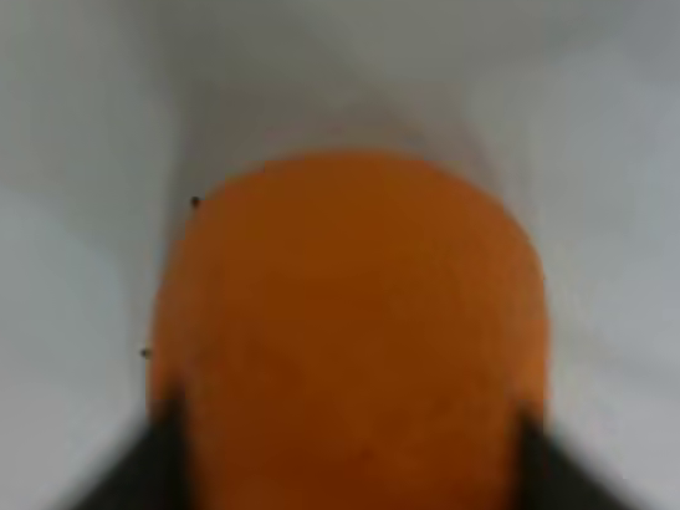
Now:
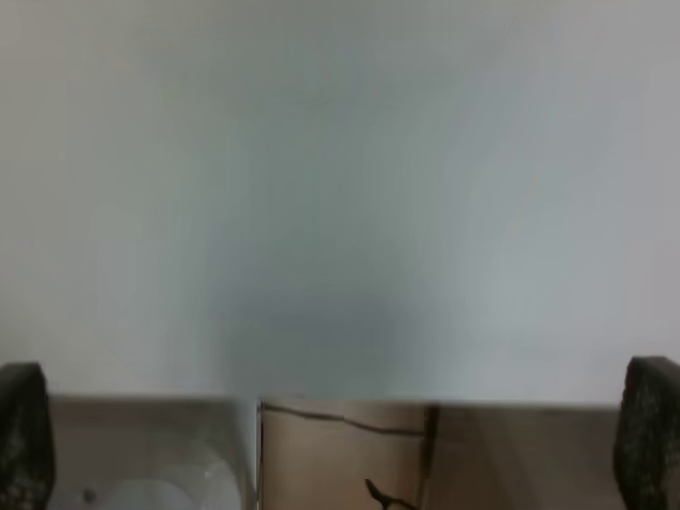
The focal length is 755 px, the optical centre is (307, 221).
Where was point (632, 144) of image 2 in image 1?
out of view
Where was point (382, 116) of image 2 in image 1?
out of view
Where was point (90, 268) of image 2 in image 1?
out of view
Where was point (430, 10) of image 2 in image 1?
out of view
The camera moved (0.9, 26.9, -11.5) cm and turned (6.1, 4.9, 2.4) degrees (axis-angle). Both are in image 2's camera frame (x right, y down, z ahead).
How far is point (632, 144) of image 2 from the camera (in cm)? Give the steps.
In image 1: out of view, so can't triangulate
Depth: about 28.2 cm
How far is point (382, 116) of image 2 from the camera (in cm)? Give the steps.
In image 1: out of view, so can't triangulate
Depth: about 27.9 cm
